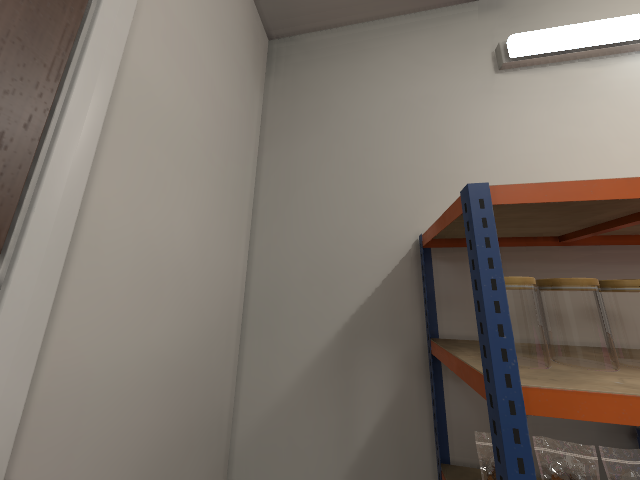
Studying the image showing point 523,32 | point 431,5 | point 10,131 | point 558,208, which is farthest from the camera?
point 431,5

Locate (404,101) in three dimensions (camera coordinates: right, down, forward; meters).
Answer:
(0.367, -0.601, 0.996)

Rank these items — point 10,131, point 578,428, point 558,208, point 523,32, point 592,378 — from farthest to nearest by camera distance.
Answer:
point 523,32 > point 578,428 > point 558,208 > point 592,378 > point 10,131

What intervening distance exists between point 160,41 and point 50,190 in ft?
1.514

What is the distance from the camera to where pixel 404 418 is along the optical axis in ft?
2.402

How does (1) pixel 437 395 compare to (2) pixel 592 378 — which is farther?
(1) pixel 437 395

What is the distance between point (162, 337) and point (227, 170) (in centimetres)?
56.1

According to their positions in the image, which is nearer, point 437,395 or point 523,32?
point 437,395

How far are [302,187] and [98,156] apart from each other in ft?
2.171

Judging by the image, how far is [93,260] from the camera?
0.411 meters

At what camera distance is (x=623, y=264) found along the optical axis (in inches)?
28.36

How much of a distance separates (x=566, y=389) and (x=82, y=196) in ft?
2.758

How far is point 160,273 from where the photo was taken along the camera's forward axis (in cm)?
54.6

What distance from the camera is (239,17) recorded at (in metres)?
0.935

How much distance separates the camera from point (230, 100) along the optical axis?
85.7 centimetres

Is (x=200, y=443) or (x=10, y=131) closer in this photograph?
(x=10, y=131)

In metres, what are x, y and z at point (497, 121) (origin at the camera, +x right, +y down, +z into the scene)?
(0.696, -0.465, 0.900)

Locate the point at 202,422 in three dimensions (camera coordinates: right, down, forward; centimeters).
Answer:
(-34.6, 53.7, 67.6)

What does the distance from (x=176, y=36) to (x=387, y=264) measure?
3.034ft

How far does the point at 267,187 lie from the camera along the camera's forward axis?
3.354ft

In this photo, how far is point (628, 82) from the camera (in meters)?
0.844

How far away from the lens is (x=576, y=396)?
35.1 cm

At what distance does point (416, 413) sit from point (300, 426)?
0.386 metres
